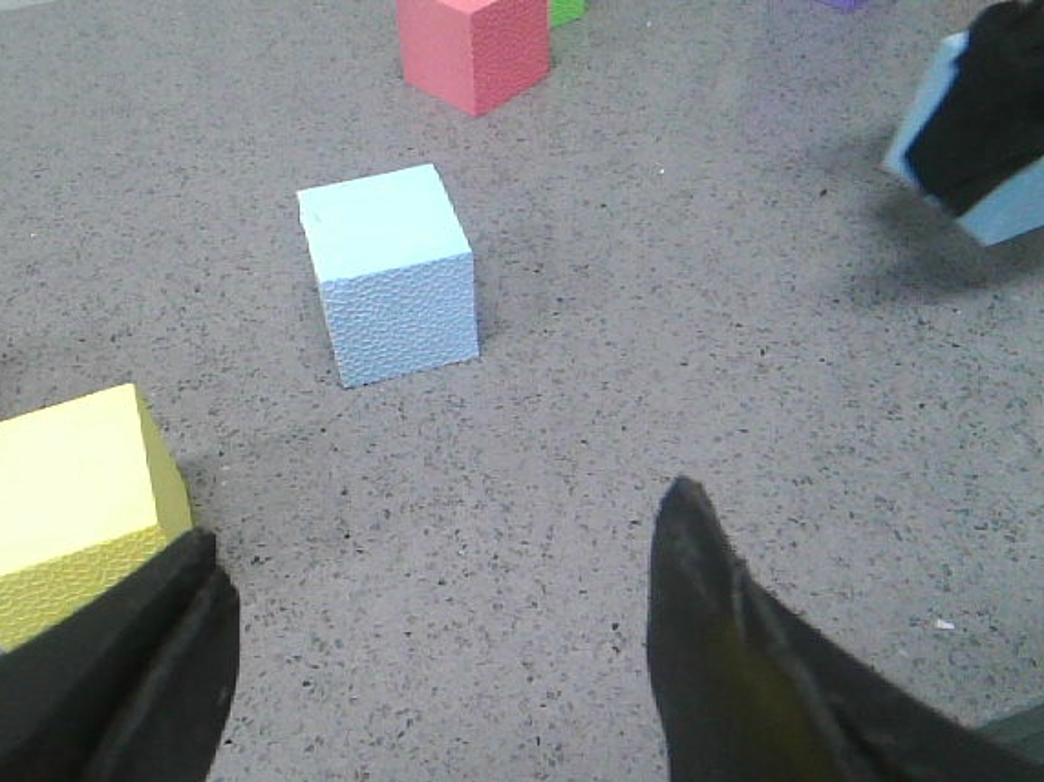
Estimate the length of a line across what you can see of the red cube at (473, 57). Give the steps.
True size ≈ 8.3 cm
Opposite edges: (403, 57), (549, 57)
Size in the image = 549 - 403 = 146 px
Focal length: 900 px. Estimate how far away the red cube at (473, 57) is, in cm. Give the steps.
Depth = focal length · true size / size in the image = 900 · 8.3 / 146 = 51.2 cm
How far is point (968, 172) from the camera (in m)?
0.349
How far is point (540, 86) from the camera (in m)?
0.522
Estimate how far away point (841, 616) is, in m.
0.297
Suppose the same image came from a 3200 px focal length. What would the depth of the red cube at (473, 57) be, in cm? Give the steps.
Depth = focal length · true size / size in the image = 3200 · 8.3 / 146 = 181.9 cm
